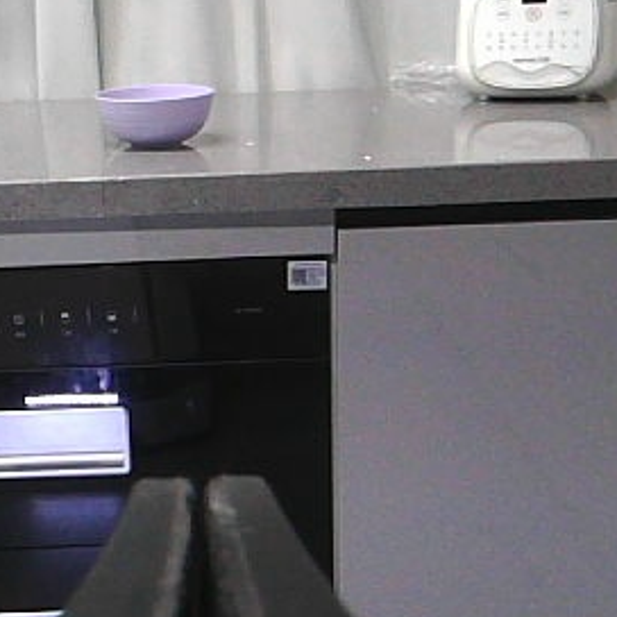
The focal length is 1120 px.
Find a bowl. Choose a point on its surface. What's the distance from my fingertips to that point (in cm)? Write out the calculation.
Where the fingertips would meet: at (202, 560), depth: about 12.0 cm
Bowl: at (150, 116), depth: about 117.3 cm
Forward = object depth - fingertip depth = 117.3 - 12.0 = 105.3 cm
Right of the fingertips: about -5.3 cm
Down from the fingertips: about -20.1 cm
Total distance = sqrt(forward^2 + right^2 + down^2) = sqrt(105.3^2 + (-5.3)^2 + (-20.1)^2) = 107.3 cm
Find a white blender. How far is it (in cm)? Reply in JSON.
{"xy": [538, 30], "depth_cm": 138.2}
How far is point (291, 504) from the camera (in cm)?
118.8
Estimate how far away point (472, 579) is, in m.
1.213
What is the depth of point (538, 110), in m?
1.354
